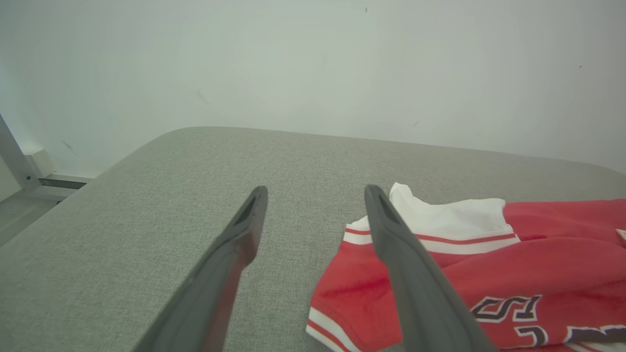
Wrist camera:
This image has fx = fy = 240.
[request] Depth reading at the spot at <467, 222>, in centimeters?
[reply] 21.0 cm
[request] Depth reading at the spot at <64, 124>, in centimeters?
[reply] 67.3 cm
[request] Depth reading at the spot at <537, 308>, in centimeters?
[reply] 17.3 cm
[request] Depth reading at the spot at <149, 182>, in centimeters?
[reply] 31.0 cm
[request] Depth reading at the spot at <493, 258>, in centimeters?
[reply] 17.5 cm
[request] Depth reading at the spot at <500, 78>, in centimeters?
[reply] 57.1 cm
